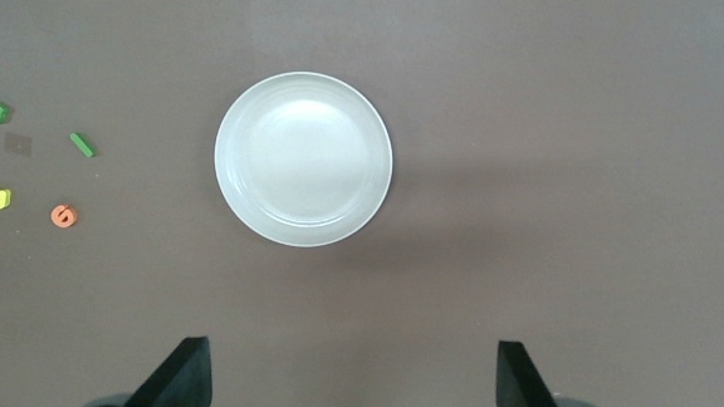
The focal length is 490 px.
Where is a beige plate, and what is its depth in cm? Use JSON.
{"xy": [304, 158], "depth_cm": 56.5}
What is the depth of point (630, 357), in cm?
61.9
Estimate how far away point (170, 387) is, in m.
0.122
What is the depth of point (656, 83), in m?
0.559
